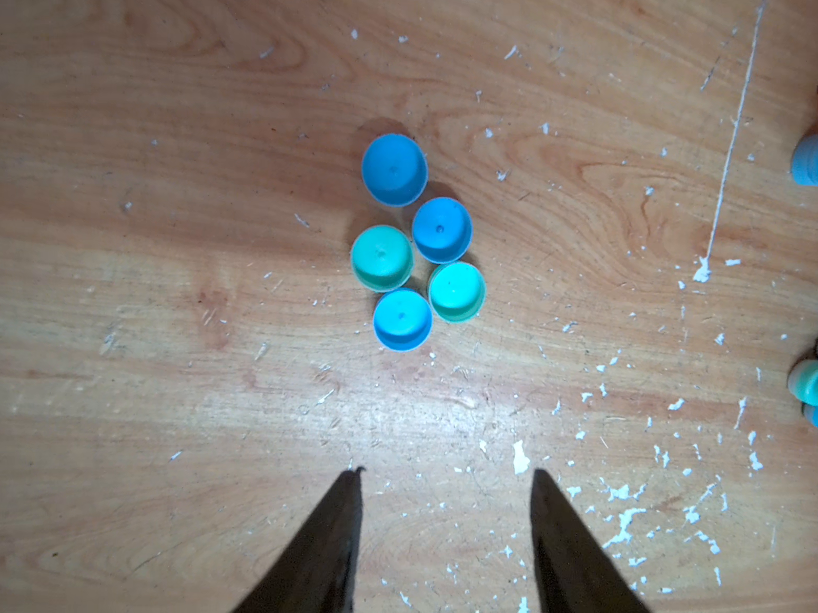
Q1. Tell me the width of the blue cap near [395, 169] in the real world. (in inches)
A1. 1.0 inches

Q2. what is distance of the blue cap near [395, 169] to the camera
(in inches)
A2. 5.7 inches

